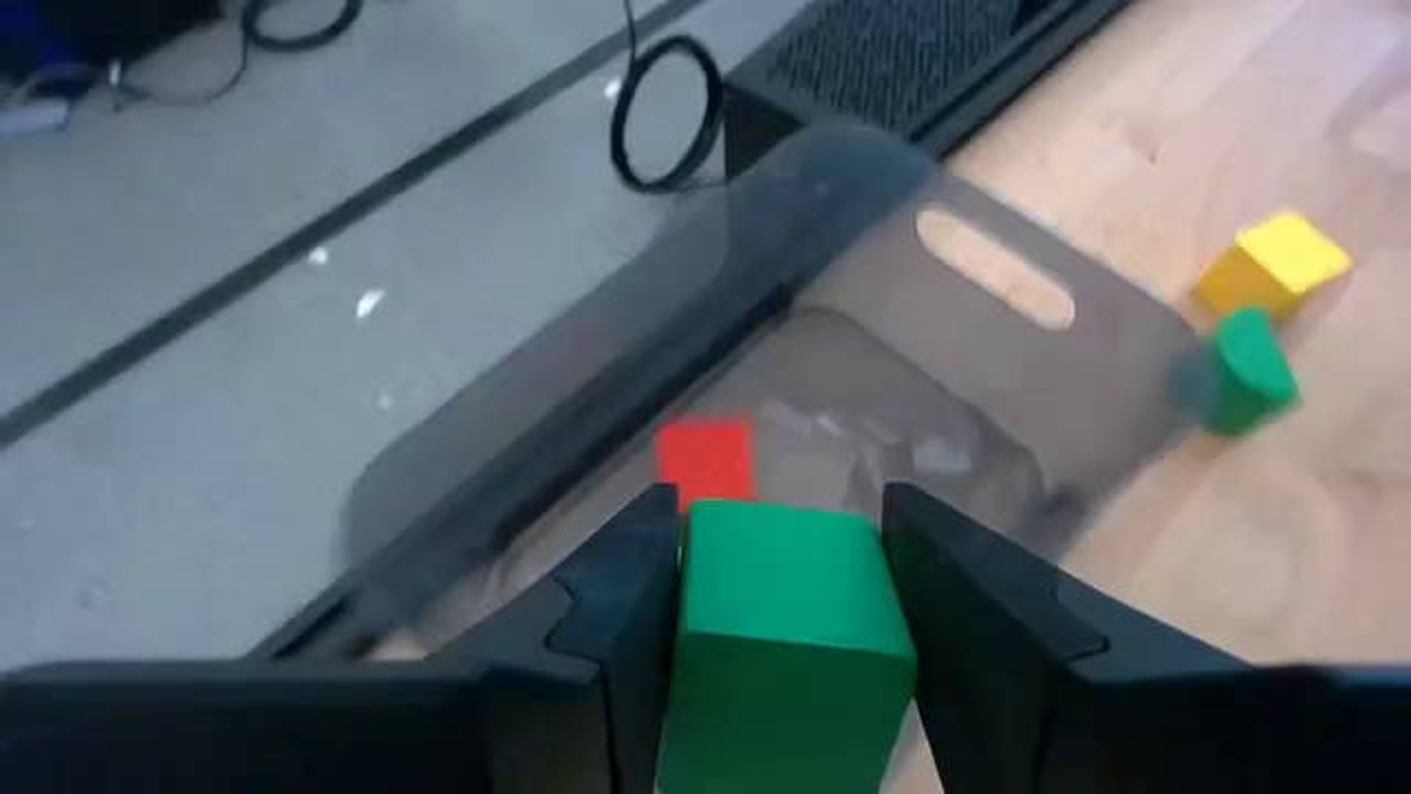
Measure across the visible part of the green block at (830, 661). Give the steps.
Physical size: about 2.7 cm
Opposite edges: (676, 642), (916, 673)
Apparent size = sqrt((916 - 676)^2 + (673 - 642)^2) = 242 px
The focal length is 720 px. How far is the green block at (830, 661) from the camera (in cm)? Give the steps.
Depth = focal length * physical size / apparent size = 720 * 2.7 / 242 = 8.0 cm
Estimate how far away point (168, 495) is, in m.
1.170
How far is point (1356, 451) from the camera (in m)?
0.254
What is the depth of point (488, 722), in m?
0.039
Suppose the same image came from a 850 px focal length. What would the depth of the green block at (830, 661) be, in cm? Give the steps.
Depth = focal length * physical size / apparent size = 850 * 2.7 / 242 = 9.5 cm
